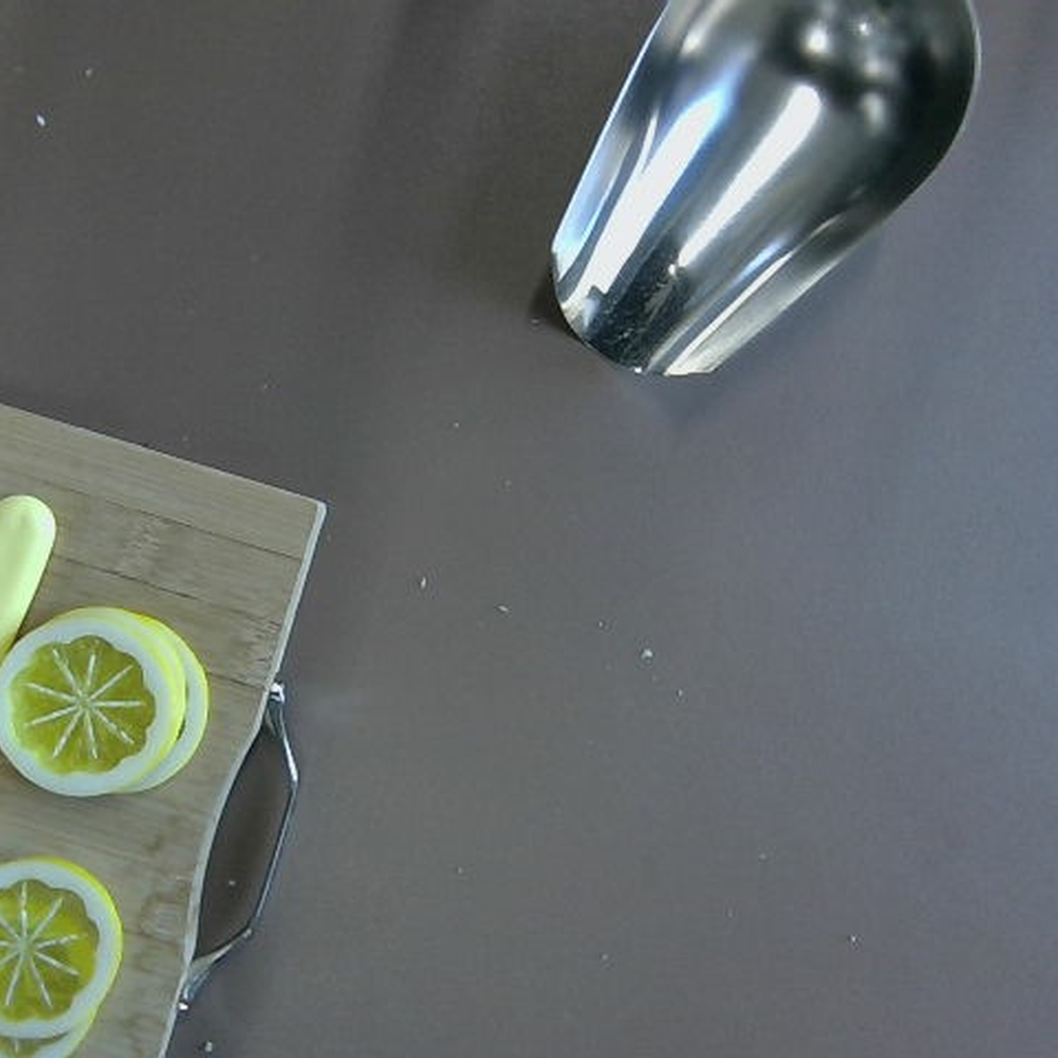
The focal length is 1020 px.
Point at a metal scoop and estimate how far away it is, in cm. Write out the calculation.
Location: (761, 177)
Edges: (620, 95), (879, 224)
Apparent span = √((879 − 620)² + (224 − 95)²) = 289 px
Actual span ≈ 9.1 cm
Distance = focal length × actual span / apparent span = 1020 × 9.1 / 289 = 32.1 cm
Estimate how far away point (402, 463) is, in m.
0.350
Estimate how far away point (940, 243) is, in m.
0.347
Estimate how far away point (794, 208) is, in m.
0.324
